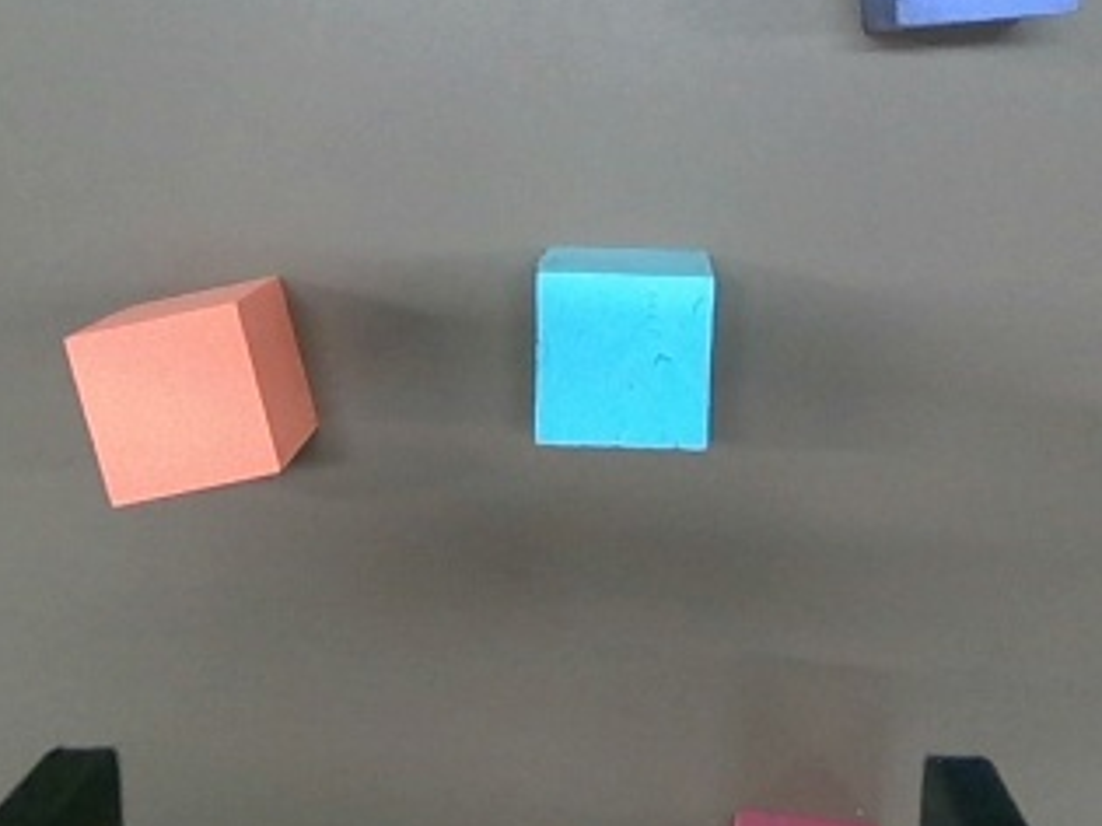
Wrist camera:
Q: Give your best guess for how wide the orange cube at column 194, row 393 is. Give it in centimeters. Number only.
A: 7.7
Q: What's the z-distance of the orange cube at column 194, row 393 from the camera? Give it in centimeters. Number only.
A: 44.7
